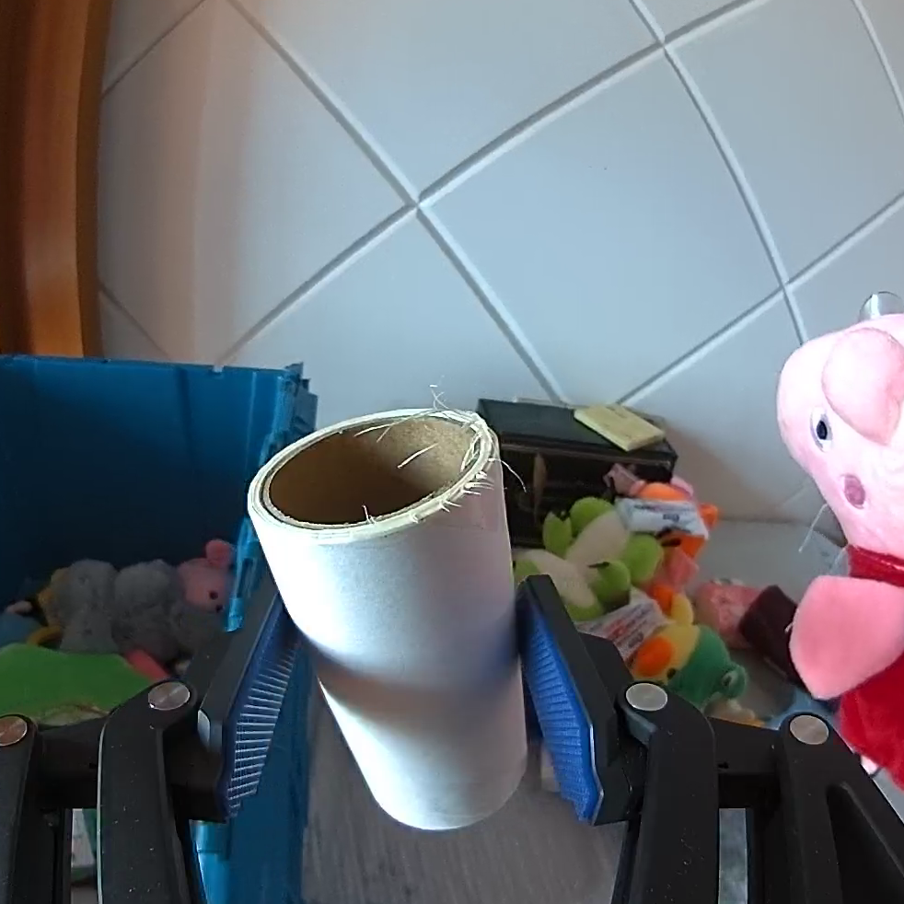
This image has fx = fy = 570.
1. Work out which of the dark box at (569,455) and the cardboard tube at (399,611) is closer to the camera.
cardboard tube
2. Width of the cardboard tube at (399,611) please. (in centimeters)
4.0
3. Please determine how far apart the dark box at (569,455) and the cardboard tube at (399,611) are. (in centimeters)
68.8
